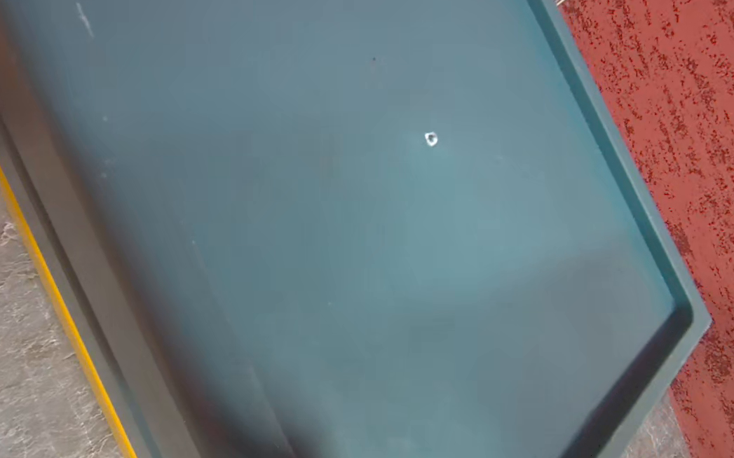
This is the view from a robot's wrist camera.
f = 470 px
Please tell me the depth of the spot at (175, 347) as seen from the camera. 8.4 centimeters
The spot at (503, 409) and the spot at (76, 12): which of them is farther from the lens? the spot at (503, 409)
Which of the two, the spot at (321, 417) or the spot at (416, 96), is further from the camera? the spot at (416, 96)
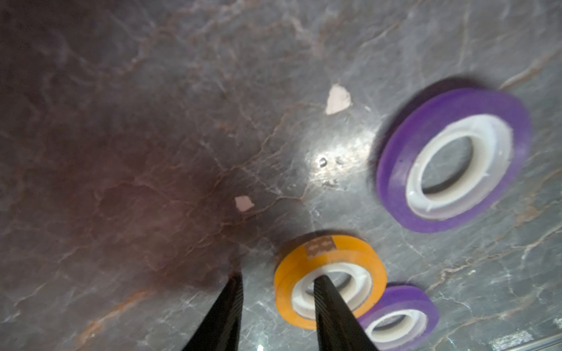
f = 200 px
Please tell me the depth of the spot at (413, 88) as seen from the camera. 6.6 centimeters
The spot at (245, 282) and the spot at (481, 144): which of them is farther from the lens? the spot at (245, 282)
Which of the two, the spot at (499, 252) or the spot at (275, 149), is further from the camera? the spot at (499, 252)
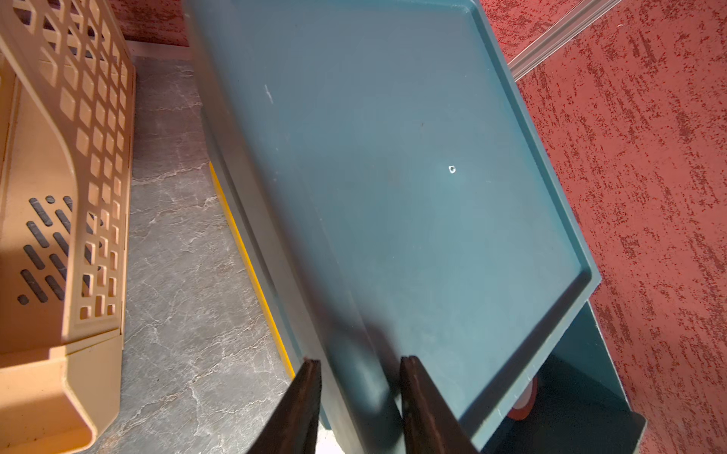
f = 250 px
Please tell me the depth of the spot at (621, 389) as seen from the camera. 18.3 centimeters
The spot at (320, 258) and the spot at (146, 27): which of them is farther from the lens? the spot at (146, 27)
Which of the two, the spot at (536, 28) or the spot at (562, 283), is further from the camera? the spot at (536, 28)
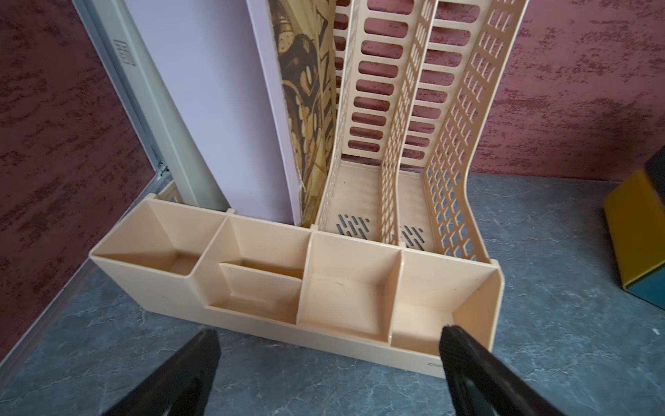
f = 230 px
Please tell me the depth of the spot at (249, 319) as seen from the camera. 20.4 centimeters
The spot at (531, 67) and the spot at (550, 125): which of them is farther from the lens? the spot at (550, 125)
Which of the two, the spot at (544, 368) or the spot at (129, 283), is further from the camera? the spot at (544, 368)
